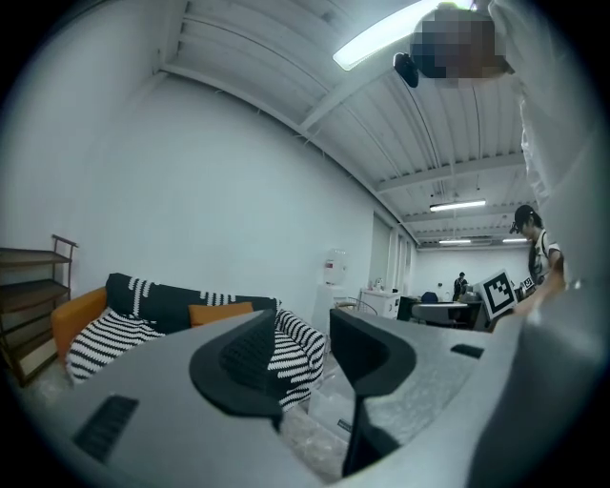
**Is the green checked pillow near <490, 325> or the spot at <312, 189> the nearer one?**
no green checked pillow in view

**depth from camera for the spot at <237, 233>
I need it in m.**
1.29

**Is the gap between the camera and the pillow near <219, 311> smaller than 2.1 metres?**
yes

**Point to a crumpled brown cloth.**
not in this picture

